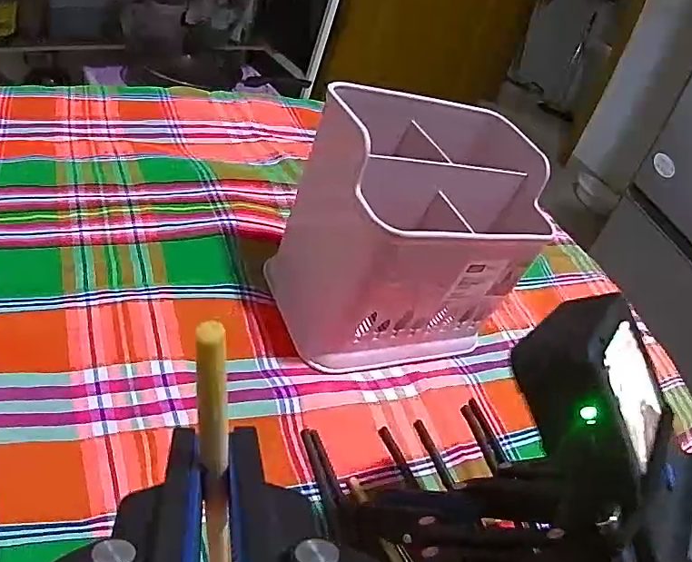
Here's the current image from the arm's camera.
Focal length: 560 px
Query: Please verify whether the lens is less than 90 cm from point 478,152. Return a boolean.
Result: True
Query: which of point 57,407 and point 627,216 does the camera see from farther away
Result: point 627,216
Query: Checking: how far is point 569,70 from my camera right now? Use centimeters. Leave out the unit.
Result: 382.6
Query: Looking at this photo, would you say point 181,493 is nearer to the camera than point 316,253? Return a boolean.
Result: True
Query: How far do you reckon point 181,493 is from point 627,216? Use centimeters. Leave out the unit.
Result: 134.4
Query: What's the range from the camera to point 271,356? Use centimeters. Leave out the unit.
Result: 32.7
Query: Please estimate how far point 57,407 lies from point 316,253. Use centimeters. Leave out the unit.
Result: 16.6
